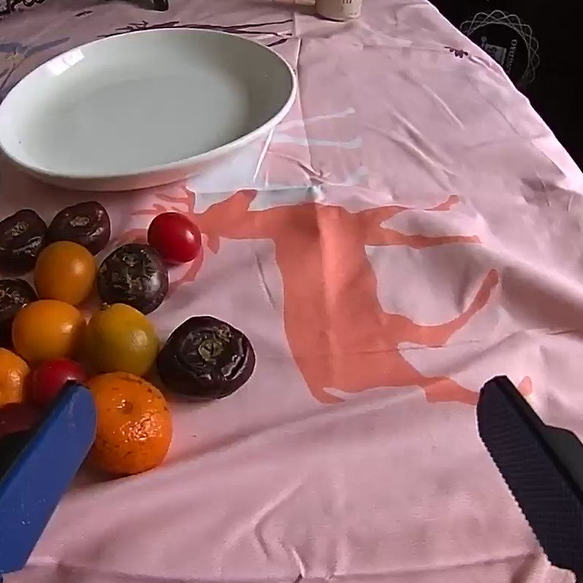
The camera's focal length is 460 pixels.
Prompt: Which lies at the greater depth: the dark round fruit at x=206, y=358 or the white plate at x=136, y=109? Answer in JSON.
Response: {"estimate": "white plate"}

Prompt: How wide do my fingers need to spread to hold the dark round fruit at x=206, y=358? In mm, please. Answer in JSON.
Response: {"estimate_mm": 41}

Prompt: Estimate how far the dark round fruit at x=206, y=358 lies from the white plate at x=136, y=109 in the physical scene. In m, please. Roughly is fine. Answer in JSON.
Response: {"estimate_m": 0.25}

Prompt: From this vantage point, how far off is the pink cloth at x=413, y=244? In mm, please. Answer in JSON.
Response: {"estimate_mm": 275}

